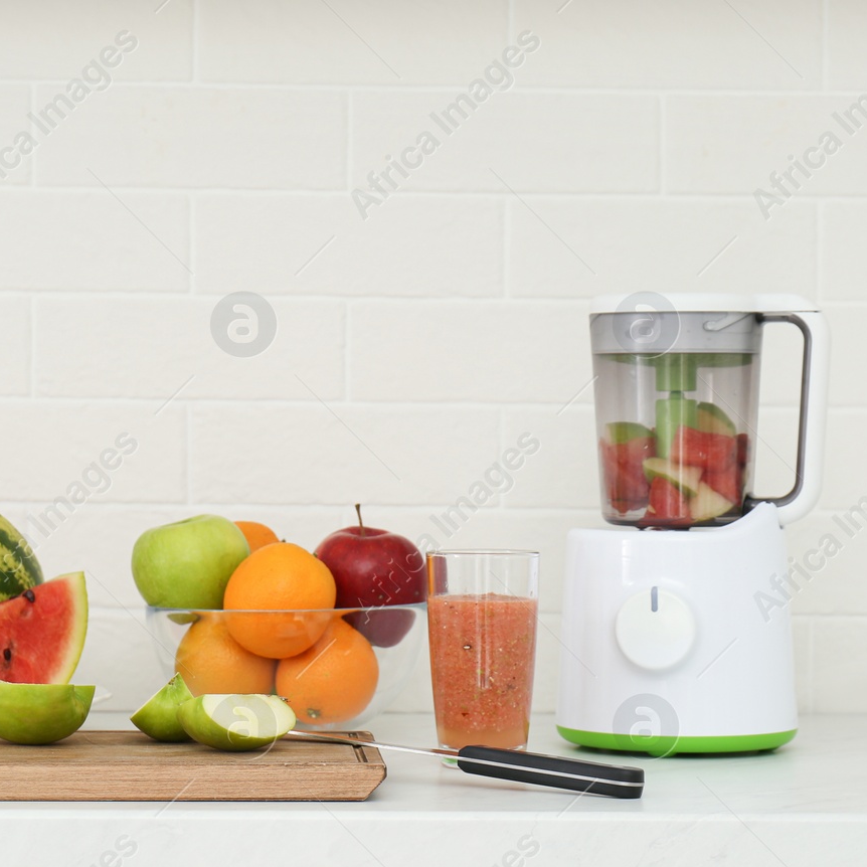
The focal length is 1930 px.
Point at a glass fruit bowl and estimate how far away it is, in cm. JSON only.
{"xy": [297, 656], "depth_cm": 135.9}
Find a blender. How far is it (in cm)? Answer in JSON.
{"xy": [686, 532], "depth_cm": 133.8}
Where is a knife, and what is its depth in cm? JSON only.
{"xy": [517, 766], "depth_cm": 121.5}
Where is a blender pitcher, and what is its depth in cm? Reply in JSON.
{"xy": [692, 406], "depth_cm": 140.2}
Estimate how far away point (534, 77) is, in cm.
162.1
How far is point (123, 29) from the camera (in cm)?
161.5
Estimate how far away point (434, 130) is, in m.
1.62
